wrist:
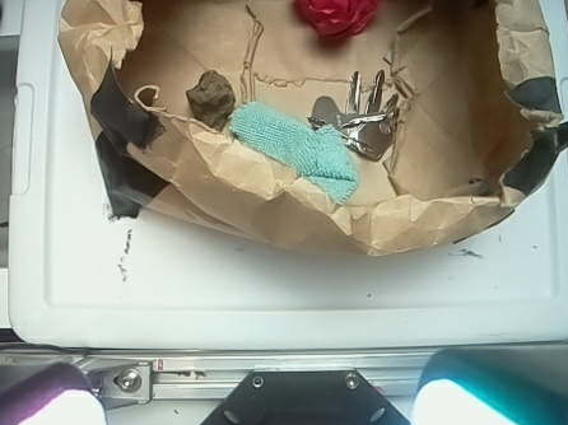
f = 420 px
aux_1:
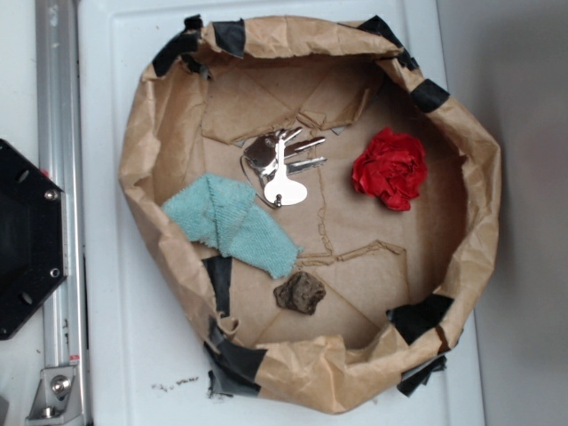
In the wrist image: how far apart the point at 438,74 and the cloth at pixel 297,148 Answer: 12.5 cm
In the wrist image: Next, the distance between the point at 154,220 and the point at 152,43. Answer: 12.5 cm
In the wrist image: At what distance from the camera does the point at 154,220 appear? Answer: 28.2 cm
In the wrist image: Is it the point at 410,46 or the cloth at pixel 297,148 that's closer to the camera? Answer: the cloth at pixel 297,148
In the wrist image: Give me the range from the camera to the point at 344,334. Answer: 28.2 cm
